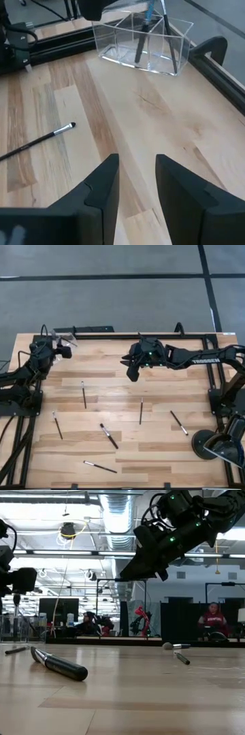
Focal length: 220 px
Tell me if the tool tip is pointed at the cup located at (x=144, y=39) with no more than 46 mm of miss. no
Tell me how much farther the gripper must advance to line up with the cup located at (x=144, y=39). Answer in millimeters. Around 323 mm forward.
